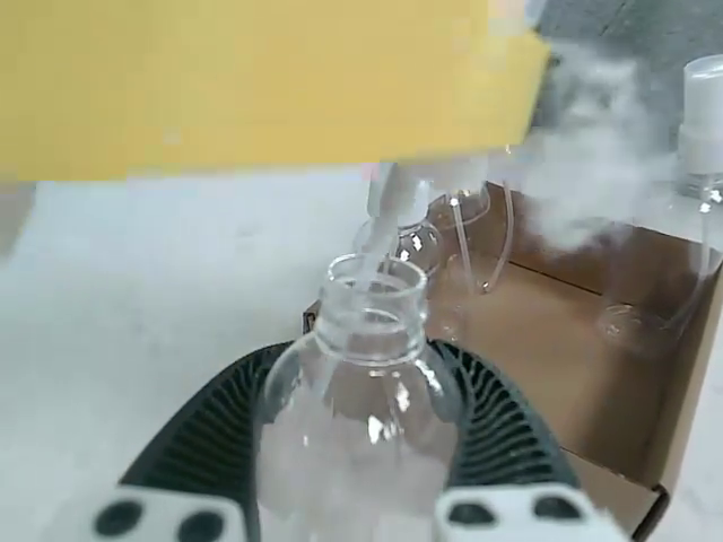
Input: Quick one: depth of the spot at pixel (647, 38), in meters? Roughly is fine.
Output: 0.40 meters
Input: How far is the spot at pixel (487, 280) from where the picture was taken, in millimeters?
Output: 324 millimeters
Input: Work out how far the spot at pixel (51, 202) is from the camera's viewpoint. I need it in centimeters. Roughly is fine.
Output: 41 centimeters
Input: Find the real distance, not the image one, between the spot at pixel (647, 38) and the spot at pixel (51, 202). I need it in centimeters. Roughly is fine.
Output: 49 centimeters
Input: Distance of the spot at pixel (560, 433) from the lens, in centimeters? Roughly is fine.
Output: 24 centimeters
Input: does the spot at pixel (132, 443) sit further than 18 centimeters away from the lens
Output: yes
